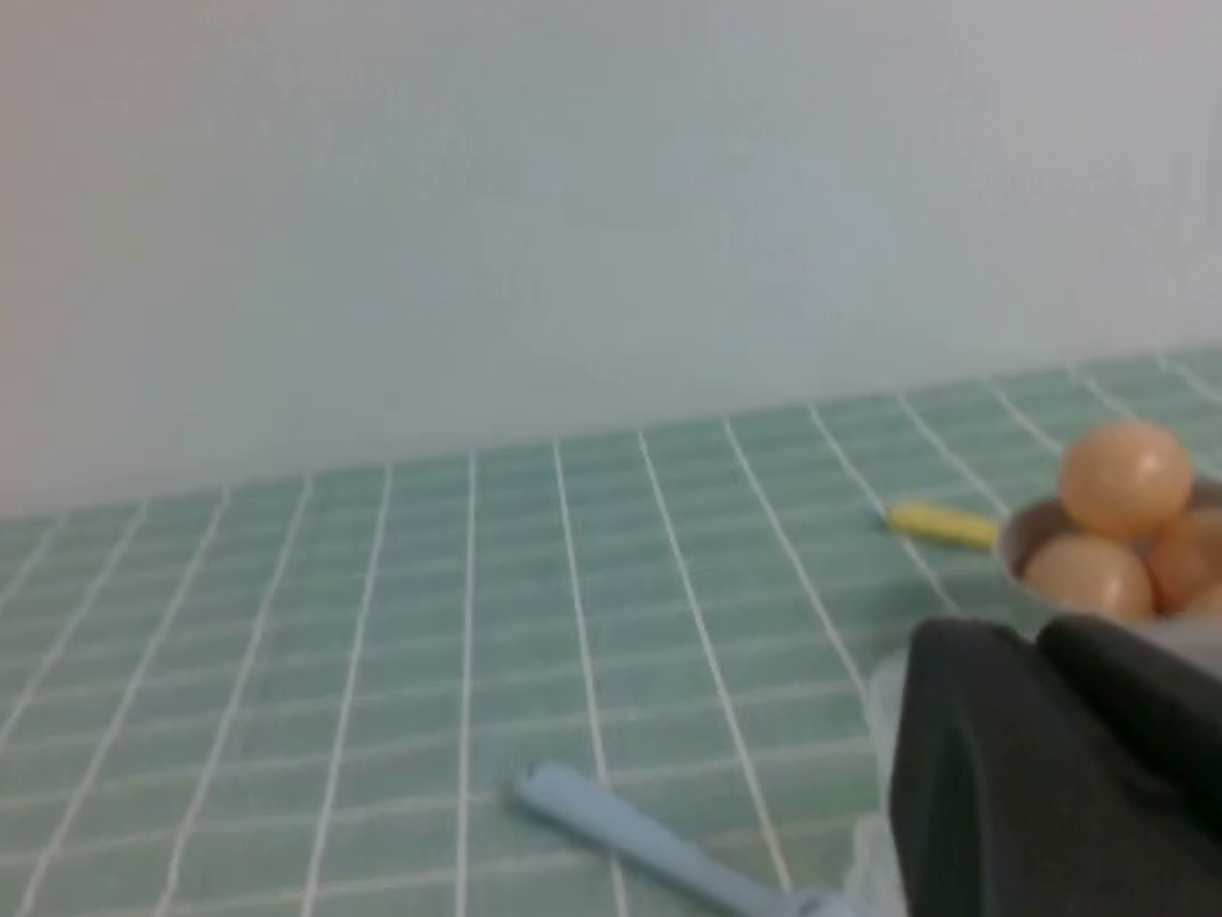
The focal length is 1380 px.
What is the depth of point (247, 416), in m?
0.790
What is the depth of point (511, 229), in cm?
75.0
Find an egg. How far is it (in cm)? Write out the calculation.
Position in the image: (1127, 473)
Endpoints: (1125, 420), (1125, 537)
Size in pixels = 537 - 420 = 117 px
True size ≈ 4.3 cm
Depth = focal length * true size / size in pixels = 1380 * 4.3 / 117 = 50.7 cm
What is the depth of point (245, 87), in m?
0.718
